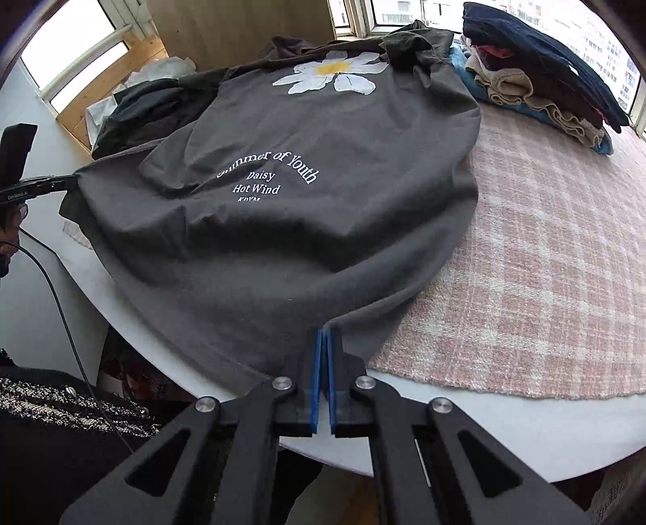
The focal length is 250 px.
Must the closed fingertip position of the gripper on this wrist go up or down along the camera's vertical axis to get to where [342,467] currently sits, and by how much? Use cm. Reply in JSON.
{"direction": "down", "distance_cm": 8.1}

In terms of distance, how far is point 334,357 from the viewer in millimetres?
91

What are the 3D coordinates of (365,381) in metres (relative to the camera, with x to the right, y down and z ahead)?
(0.013, 0.038, 0.073)

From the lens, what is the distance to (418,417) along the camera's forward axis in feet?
0.199

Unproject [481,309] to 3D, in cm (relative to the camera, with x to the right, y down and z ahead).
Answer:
(10.2, 2.9, 13.6)

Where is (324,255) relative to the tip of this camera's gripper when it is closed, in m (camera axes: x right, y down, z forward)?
(-0.001, -0.042, 0.014)

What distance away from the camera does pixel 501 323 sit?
0.129 m

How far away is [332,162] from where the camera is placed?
7.42 inches

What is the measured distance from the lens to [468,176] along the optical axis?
0.140 metres

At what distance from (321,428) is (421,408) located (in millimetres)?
81

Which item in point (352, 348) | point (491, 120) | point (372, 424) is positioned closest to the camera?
point (372, 424)

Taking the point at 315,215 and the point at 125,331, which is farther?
the point at 125,331

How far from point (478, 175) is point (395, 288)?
0.470 feet

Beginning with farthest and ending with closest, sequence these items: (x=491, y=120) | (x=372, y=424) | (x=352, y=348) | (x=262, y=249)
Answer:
(x=491, y=120)
(x=262, y=249)
(x=352, y=348)
(x=372, y=424)

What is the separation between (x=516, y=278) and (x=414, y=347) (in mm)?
93

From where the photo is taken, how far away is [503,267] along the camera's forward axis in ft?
0.469

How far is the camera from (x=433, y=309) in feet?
0.473

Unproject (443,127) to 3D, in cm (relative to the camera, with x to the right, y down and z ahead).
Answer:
(10.5, -12.2, 17.5)

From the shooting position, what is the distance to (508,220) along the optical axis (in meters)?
0.156

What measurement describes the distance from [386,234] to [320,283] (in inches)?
1.83

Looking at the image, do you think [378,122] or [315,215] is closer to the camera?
[315,215]

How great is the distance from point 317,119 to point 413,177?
0.164 m

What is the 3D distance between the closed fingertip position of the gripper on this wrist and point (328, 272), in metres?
0.034

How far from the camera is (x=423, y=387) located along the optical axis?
0.405 feet

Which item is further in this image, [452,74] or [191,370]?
[452,74]

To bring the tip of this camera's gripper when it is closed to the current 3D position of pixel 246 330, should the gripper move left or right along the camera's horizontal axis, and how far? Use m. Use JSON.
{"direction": "left", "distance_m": 0.047}

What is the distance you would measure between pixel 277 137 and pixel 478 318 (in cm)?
25.7
